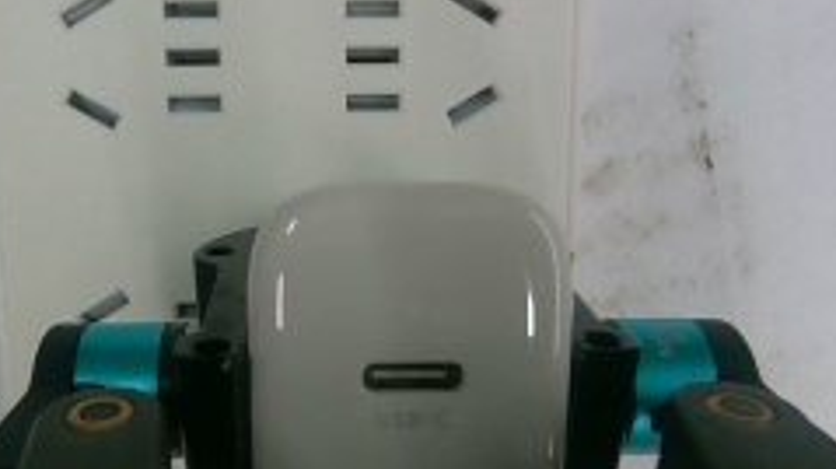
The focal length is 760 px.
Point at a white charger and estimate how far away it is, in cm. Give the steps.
Position in the image: (411, 281)
Edge pixels: (253, 441), (561, 441)
Size in the image = 561 − 253 = 308 px
True size ≈ 3.3 cm
Depth = focal length × true size ÷ size in the image = 760 × 3.3 ÷ 308 = 8.1 cm
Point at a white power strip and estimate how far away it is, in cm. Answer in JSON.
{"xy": [236, 61], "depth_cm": 10.7}
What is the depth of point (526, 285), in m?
0.081
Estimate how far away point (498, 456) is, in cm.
8.2
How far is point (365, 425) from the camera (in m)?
0.081
